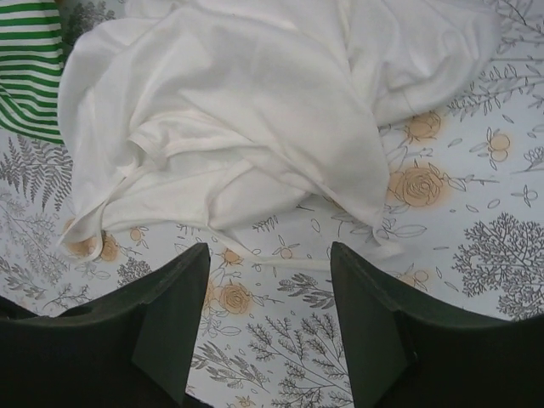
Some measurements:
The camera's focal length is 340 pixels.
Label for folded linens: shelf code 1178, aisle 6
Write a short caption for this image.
A gripper reaches toward rumpled white fabric on a floral-patterned surface.
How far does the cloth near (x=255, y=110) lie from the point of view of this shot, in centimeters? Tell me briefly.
That's 23.4 centimetres.
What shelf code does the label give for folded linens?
The label gives shelf code 1178 for folded linens.
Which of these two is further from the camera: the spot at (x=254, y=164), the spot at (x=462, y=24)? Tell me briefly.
Farther: the spot at (x=254, y=164)
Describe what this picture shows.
A crumpled piece of white fabric lies on a surface printed with flowers and leaves, with a striped green and white item in one corner and dark gripper fingers in front.
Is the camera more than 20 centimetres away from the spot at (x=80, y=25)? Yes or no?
Yes.
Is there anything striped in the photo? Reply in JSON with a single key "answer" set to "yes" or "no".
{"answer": "yes"}
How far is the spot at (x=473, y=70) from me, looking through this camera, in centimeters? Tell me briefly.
Approximately 17.5 centimetres.
